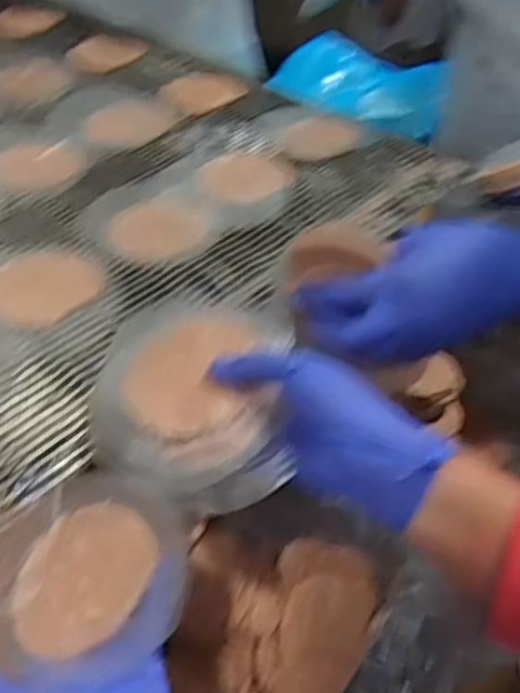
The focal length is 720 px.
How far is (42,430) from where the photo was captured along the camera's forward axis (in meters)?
0.446

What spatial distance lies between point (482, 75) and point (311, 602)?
70.6 cm

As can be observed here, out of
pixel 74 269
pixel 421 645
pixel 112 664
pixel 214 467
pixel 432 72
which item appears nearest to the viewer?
pixel 112 664

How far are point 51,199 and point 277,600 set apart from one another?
0.395 meters

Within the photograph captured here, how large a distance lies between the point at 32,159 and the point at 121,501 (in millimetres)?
397

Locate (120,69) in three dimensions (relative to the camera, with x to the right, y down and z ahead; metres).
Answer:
(-0.169, -0.336, 0.865)

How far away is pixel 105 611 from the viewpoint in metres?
0.381

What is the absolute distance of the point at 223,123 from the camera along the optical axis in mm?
745

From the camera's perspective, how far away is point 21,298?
20.62 inches

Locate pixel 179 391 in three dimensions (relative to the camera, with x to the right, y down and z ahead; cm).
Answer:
(-4.9, 2.7, 43.3)

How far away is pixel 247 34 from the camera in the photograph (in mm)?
1272

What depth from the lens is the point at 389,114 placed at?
122.7cm

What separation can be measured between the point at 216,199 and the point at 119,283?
0.479 feet

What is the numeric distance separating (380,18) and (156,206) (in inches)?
22.36

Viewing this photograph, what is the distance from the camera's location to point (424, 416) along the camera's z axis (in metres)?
0.795

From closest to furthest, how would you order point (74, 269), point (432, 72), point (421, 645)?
point (421, 645) < point (74, 269) < point (432, 72)

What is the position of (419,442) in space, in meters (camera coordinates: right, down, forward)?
(0.082, 0.050, 0.378)

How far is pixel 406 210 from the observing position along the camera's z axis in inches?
26.59

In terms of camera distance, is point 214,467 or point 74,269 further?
point 74,269

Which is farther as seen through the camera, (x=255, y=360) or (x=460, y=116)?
(x=460, y=116)

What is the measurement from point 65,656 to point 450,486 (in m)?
0.216

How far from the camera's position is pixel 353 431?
0.385 metres

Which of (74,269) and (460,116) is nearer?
(74,269)
